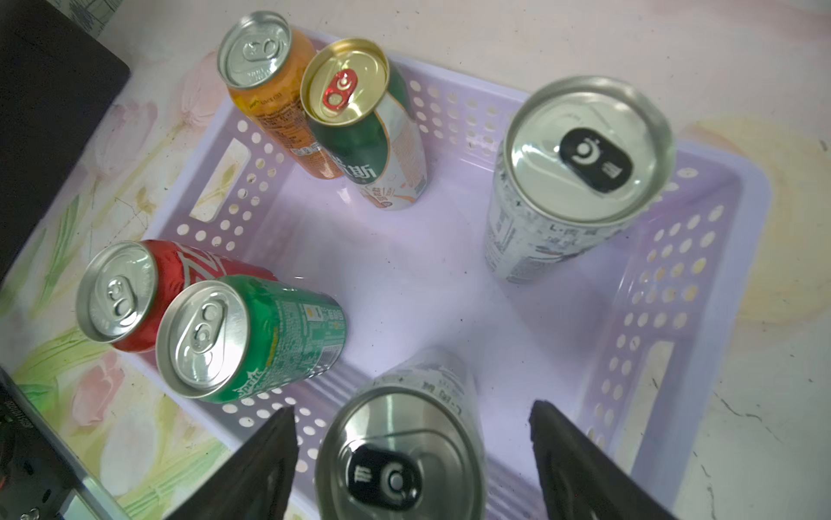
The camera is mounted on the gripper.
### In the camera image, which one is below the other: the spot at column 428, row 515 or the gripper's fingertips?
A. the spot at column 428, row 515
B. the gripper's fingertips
A

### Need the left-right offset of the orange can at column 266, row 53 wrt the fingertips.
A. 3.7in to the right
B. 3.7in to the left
B

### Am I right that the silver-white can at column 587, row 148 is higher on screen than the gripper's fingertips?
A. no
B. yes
B

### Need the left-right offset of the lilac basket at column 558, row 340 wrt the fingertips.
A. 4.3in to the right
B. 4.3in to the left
A

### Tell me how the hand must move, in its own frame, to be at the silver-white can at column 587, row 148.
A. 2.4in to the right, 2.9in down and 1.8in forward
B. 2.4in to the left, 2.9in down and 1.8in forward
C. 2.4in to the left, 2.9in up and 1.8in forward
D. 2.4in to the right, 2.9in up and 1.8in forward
D

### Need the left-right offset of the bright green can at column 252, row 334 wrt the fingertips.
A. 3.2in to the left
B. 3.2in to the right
A

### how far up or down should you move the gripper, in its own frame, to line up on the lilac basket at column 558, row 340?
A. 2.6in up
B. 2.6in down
B

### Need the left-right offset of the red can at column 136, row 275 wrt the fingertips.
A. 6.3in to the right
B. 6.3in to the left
B

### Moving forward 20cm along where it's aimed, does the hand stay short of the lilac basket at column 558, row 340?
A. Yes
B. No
B

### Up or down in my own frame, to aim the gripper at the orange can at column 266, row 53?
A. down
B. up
B

